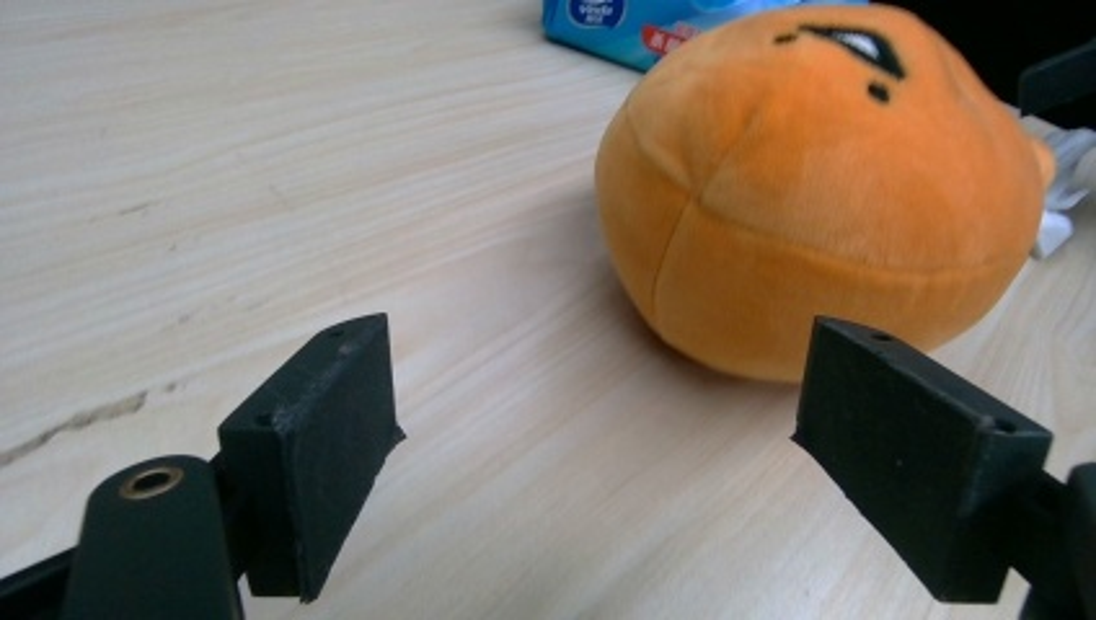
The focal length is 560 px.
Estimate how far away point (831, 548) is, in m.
0.16
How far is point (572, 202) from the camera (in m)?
0.25
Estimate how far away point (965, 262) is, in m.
0.13
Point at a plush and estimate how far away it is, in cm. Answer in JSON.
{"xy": [828, 195], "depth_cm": 12.6}
